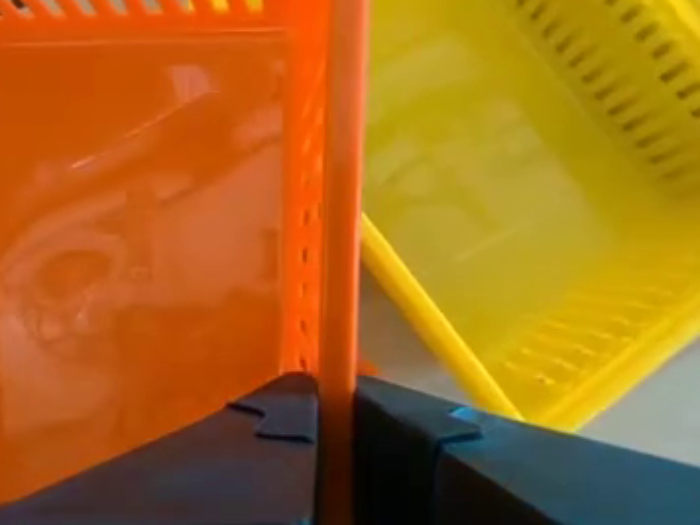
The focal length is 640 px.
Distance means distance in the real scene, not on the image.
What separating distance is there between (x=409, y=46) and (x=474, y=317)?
10.5 centimetres

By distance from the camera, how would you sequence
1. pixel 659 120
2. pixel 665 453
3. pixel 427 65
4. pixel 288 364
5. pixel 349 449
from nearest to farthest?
pixel 349 449 < pixel 288 364 < pixel 659 120 < pixel 427 65 < pixel 665 453

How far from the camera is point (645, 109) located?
0.749 ft

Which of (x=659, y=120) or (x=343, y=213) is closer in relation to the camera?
(x=343, y=213)

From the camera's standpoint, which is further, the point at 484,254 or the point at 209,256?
the point at 484,254

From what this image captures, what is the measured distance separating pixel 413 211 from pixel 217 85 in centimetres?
9.4

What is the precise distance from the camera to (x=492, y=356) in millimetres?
235

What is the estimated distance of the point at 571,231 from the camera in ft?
0.839

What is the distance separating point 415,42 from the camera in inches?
9.88

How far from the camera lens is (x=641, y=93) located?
226mm

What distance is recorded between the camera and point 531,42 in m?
0.253

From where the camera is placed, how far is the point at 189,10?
0.591 feet

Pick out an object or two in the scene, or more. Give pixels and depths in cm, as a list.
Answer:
- yellow basket (567, 191): 25.8 cm

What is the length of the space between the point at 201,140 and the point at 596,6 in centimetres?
13.2

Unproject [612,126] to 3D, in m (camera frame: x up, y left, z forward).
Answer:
(0.048, -0.093, 0.247)

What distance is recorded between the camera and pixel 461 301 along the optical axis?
0.247 m

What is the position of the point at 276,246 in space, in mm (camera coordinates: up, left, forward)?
(5, 22, 187)

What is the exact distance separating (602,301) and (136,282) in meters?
0.151
